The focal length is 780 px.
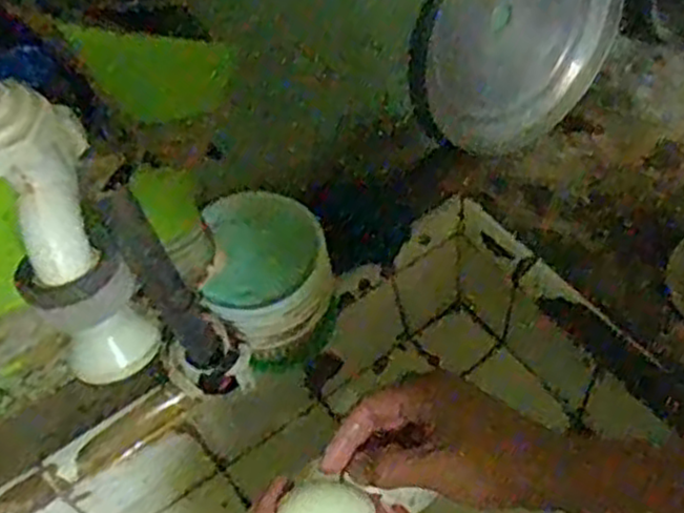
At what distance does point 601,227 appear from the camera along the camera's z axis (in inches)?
28.02

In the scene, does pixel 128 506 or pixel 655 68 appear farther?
pixel 655 68

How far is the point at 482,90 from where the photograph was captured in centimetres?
76.0

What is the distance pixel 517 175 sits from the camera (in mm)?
747

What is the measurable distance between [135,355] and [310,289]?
32.4 cm

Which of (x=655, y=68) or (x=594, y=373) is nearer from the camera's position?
(x=594, y=373)

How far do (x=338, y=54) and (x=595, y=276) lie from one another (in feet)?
0.991

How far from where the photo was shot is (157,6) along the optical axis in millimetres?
443

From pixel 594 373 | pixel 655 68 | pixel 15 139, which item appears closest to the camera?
pixel 15 139

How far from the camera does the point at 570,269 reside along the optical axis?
2.276ft

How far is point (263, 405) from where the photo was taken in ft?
2.443

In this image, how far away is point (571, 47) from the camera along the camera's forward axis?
0.792 meters

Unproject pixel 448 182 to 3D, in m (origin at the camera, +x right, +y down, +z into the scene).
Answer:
(0.102, -0.070, 0.745)

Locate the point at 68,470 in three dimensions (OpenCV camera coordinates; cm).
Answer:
(-21.6, 17.2, 65.3)

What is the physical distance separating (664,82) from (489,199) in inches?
9.76

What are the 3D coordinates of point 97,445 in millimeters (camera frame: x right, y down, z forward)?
(-198, 155, 665)

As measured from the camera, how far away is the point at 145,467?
69.0 centimetres

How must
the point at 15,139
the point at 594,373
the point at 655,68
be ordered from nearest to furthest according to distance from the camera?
the point at 15,139, the point at 594,373, the point at 655,68

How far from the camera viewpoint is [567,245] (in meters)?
0.707

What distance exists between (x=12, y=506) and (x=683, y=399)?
1.756 feet

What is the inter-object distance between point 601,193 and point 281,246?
31.2 cm

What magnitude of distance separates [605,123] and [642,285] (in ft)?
0.616

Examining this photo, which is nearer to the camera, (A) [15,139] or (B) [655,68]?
(A) [15,139]
